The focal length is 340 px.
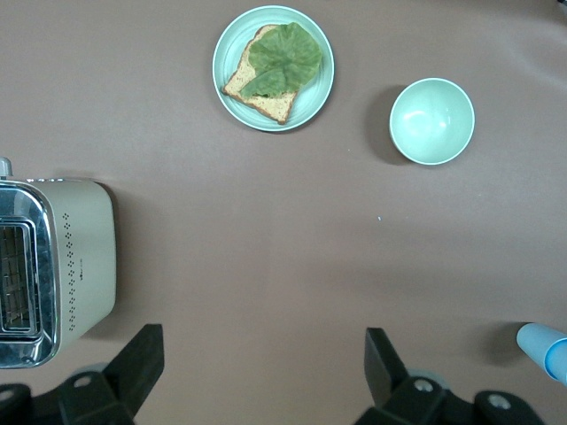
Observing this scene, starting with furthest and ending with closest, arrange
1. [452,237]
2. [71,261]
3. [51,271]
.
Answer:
1. [452,237]
2. [71,261]
3. [51,271]

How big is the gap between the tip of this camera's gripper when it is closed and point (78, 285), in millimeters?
447

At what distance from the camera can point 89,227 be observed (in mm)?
527

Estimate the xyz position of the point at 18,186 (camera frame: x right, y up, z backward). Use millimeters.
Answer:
(-345, 39, -438)

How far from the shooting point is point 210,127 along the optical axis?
0.599m

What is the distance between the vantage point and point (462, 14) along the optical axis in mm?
580

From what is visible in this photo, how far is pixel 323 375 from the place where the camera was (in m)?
0.649

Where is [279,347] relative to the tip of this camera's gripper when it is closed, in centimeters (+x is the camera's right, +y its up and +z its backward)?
(-0.2, -18.4, -47.9)

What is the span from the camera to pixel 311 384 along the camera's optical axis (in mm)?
651

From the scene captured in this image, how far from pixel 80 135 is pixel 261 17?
0.374 meters

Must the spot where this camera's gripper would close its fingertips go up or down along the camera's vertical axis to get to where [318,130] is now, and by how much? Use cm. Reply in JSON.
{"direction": "up", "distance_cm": 21.2}

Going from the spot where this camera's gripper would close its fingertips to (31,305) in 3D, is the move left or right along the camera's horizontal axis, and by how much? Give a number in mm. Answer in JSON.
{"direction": "left", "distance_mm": 331}

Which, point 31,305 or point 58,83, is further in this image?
point 58,83

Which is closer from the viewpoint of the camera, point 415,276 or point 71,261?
point 71,261

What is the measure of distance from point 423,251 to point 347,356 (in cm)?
24.2

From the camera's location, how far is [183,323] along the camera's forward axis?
638 millimetres

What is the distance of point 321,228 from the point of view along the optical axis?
619 mm

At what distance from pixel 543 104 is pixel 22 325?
89.4 centimetres

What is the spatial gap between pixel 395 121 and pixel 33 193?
542 millimetres

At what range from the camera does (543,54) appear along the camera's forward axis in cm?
58.8

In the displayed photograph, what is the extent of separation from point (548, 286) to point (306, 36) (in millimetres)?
626

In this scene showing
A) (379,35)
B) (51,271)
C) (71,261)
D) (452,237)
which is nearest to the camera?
(51,271)

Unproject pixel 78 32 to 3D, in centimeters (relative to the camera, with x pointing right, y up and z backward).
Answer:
(-35.4, 31.4, -58.0)

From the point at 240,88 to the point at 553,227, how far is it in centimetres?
61.0

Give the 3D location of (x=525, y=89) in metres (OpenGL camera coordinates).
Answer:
(0.418, 0.221, -0.593)

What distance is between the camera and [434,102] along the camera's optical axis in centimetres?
57.3

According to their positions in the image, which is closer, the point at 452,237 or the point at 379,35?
the point at 379,35
